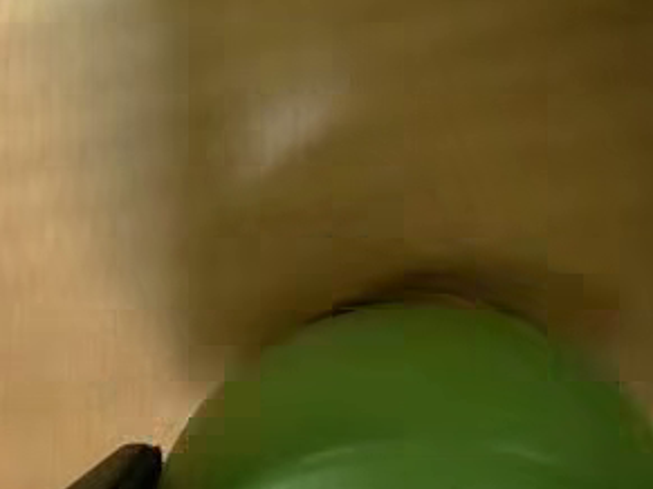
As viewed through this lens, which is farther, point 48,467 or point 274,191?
point 48,467

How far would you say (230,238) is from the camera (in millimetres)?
93

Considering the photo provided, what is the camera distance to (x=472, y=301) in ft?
0.313

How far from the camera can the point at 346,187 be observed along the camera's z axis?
0.088 meters

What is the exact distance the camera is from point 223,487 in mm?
74

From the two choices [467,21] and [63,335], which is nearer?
[467,21]

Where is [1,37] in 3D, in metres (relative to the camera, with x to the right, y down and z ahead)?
(-0.029, -0.019, 0.082)

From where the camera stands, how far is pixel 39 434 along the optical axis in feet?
0.368

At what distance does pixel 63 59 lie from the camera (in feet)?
0.271

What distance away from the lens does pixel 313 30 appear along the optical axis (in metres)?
0.079

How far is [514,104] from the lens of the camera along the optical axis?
8.1cm

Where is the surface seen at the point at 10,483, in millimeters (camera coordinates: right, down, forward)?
(-40, 30, 118)

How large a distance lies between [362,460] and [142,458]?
0.091 feet

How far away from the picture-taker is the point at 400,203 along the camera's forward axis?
0.089m

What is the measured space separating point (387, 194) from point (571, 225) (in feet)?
0.063

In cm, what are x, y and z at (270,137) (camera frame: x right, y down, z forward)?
(-0.5, -1.0, 8.6)

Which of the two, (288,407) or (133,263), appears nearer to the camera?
(288,407)

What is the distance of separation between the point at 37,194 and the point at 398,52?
4.0cm

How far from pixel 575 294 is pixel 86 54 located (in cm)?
5.5
